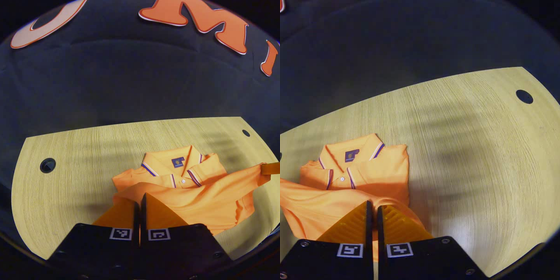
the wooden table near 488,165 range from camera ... 24.6 cm
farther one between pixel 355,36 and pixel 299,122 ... pixel 299,122
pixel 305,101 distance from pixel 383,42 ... 31.0 cm
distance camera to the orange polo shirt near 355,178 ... 26.9 cm
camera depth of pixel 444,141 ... 29.0 cm
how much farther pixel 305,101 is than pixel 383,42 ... 8.7 cm
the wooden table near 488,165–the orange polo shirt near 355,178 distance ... 25.9 cm
